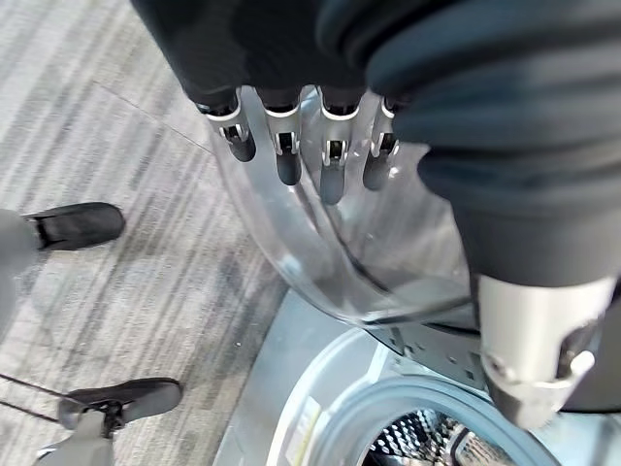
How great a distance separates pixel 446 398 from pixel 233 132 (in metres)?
0.326

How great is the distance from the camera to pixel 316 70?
7.2 cm

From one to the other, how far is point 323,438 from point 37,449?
483 mm

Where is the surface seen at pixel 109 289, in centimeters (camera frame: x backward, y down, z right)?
(-53.4, 6.8, -36.4)

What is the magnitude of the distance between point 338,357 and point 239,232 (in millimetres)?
332

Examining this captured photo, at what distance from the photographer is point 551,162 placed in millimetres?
49

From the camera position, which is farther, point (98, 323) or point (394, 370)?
point (98, 323)

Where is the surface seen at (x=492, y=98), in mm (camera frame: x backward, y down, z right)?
(-47, -24, 27)

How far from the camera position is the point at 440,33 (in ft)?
0.156

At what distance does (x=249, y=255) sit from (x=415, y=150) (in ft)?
1.563

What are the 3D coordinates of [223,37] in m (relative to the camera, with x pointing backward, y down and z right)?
(-0.064, -0.045, -0.020)

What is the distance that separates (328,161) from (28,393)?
2.100ft

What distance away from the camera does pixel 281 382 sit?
1.683 ft

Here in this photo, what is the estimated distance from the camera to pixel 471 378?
263 millimetres

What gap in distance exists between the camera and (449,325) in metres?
0.246

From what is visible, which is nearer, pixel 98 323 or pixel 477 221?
pixel 477 221

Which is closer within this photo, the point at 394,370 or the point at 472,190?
the point at 472,190

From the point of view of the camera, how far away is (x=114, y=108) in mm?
521

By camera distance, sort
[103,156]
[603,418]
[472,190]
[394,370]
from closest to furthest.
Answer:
[472,190] < [603,418] < [394,370] < [103,156]

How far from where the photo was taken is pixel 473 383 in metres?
0.265

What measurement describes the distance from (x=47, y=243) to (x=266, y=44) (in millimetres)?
569

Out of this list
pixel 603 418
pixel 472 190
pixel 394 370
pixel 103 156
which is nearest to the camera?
pixel 472 190

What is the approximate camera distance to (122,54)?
1.709 feet
